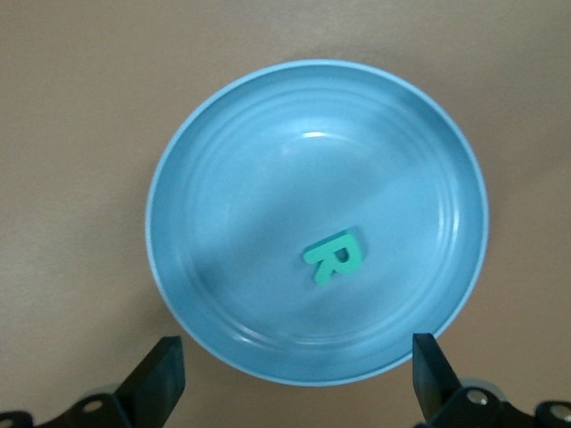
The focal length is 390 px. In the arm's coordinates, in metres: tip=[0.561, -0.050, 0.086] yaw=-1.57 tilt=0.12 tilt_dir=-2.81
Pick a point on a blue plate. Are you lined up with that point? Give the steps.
Blue plate: at (316, 219)
Spot straight below the gripper: (300, 260)
Gap right in the image ~ 0.010 m
Gap up in the image ~ 0.027 m
Image right, in the arm's axes = (cos(yaw), sin(yaw)) = (cos(-1.57), sin(-1.57)) = (0.001, -1.000)
Image up, in the arm's axes = (-sin(yaw), cos(yaw)) = (1.000, 0.001)
Move = gap right * image right + gap up * image up = 0.010 * (0.001, -1.000) + 0.027 * (1.000, 0.001) = (0.027, -0.010) m
Goal = tip + move = (0.561, -0.050) + (0.027, -0.010) = (0.588, -0.060) m
Distance to move = sqrt(0.027**2 + (-0.010)**2) = 0.029 m
Lined up (within 0.02 m)? 0.029 >= 0.02, so no
